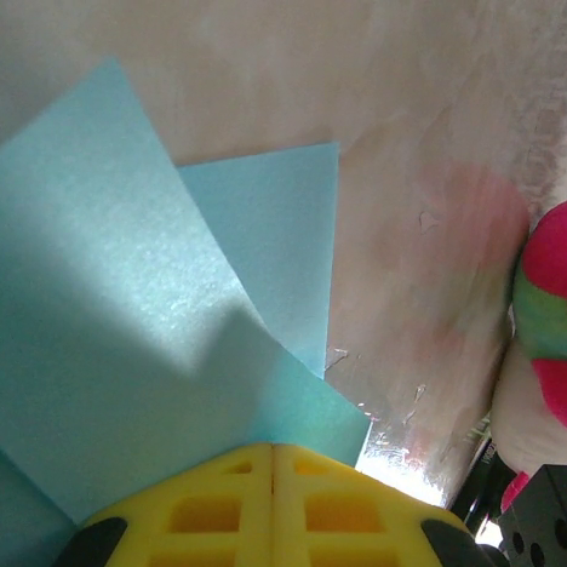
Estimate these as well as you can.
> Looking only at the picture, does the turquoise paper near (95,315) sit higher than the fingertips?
yes
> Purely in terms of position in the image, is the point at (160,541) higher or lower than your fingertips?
lower
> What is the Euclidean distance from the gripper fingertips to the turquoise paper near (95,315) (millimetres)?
53 millimetres
